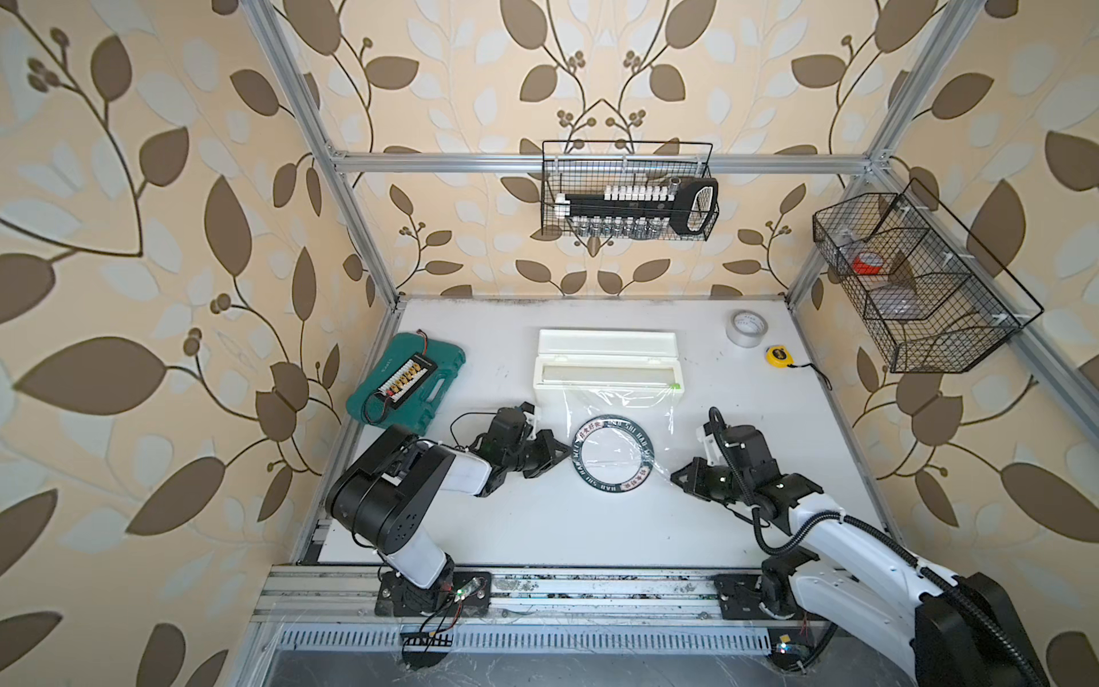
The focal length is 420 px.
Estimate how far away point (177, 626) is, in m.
0.606
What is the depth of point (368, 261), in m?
1.144
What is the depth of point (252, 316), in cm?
74.0
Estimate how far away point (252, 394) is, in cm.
74.2
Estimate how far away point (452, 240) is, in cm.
111.8
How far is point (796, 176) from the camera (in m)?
0.966
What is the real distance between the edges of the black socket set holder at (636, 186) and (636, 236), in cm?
10.4
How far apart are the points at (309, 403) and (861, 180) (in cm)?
130.2
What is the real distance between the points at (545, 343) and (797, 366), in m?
0.638
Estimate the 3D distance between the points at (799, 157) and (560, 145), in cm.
53.0
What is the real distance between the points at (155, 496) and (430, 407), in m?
0.466
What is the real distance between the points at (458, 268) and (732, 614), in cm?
101.4
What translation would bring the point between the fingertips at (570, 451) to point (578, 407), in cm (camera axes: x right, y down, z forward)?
1.7, -9.2, 2.0
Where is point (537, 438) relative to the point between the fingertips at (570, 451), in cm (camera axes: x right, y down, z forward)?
-6.7, -4.4, -6.7
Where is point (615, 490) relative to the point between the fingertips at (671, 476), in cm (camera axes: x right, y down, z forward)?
-11.4, 3.1, 0.9
